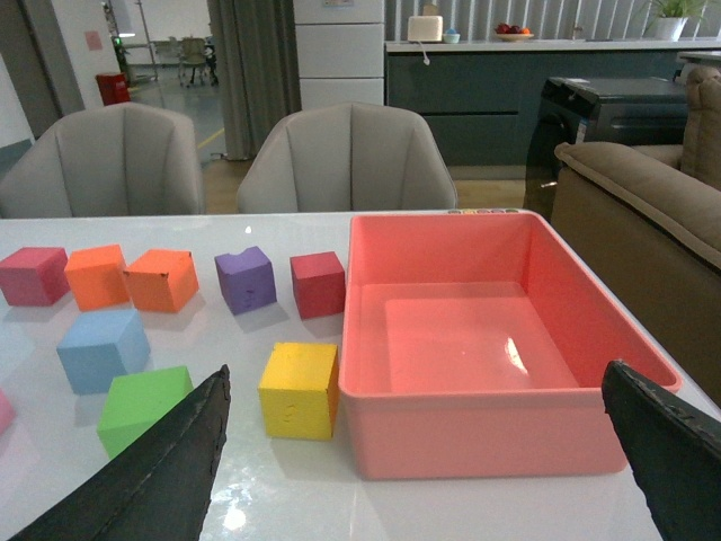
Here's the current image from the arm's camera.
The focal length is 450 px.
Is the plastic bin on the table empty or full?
Empty
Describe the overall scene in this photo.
Several coloured blocks are spread over a shiny white table next to a pinkish-red plastic bin, with two dark gripper fingers at the lower edges. Two grey chairs stand behind the table and a brown sofa is on the right. In the background there is a dark counter with a few items on it and an opening into another room.
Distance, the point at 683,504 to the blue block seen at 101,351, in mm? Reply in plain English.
470 mm or so.
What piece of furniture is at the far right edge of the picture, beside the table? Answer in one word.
Sofa
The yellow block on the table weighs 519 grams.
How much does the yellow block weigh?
The yellow block weighs 519 grams.
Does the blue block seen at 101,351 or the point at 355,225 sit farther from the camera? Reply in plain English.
The more distant is the point at 355,225.
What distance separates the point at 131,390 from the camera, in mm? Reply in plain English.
About 374 mm.
